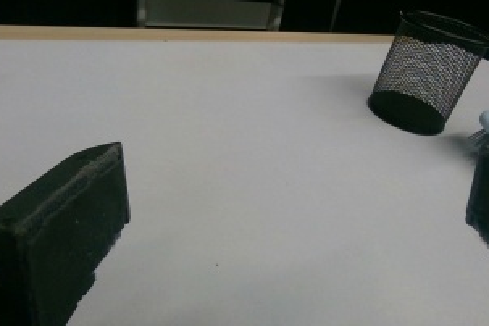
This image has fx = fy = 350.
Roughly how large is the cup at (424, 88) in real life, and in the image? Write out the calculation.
Physical span ≈ 12.2 cm
Endpoints: (408, 131), (451, 18)
Apparent span = √((451 − 408)² + (131 − 18)²) = 121 px
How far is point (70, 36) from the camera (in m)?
0.405
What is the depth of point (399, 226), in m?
0.233
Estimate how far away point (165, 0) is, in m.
1.624
